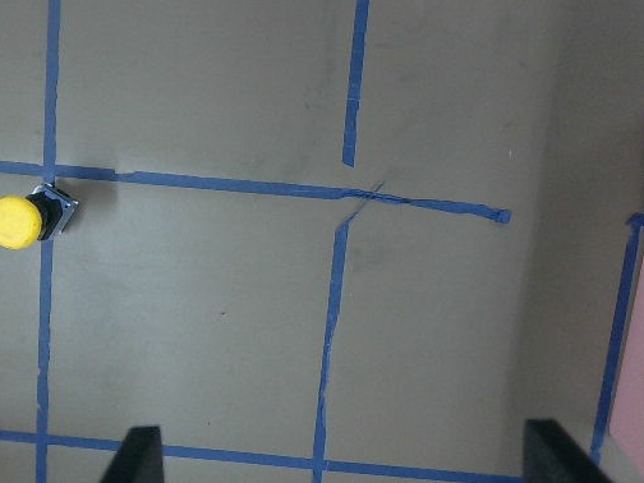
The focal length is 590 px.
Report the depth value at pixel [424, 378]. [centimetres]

Approximately 51.0 centimetres.

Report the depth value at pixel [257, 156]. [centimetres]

Approximately 47.5 centimetres.

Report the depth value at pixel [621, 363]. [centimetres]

Approximately 50.9 centimetres.

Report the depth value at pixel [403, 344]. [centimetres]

Approximately 50.4 centimetres.

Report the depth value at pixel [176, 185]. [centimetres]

Approximately 47.8 centimetres.

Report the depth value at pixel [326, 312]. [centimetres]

Approximately 49.9 centimetres.

